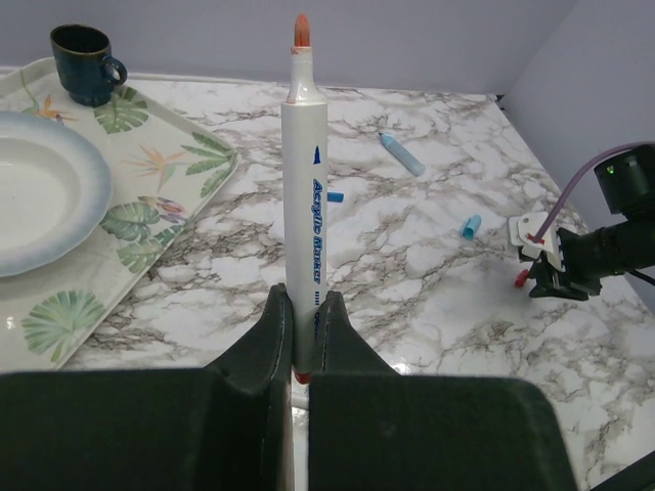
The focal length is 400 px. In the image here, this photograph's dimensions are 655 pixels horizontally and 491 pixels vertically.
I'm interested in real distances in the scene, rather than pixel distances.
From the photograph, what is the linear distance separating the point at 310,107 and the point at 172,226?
16.51 inches

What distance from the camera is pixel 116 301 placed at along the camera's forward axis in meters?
0.41

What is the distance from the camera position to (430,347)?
502 millimetres

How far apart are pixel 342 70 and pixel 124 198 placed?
1.493 ft

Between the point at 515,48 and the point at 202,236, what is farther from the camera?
the point at 515,48

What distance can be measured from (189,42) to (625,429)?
2.689 feet

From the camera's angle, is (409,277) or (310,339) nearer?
(310,339)

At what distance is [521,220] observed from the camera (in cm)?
47.0

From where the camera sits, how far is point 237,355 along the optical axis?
86 mm

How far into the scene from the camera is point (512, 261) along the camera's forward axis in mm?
630

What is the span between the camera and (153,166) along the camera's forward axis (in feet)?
1.69

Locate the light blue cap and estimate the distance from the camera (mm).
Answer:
[472, 226], 617 mm

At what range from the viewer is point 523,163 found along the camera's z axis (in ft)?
2.60

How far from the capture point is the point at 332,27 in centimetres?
65.2

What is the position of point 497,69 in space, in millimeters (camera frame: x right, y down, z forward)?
(360, -390, 853)

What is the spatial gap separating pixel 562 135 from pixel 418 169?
385 millimetres

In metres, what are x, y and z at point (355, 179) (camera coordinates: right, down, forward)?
(0.039, -0.110, 0.623)

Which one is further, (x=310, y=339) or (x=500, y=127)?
(x=500, y=127)

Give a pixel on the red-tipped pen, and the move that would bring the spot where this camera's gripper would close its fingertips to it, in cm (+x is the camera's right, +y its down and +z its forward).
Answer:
[305,204], offset (0.0, -3.1, -3.9)
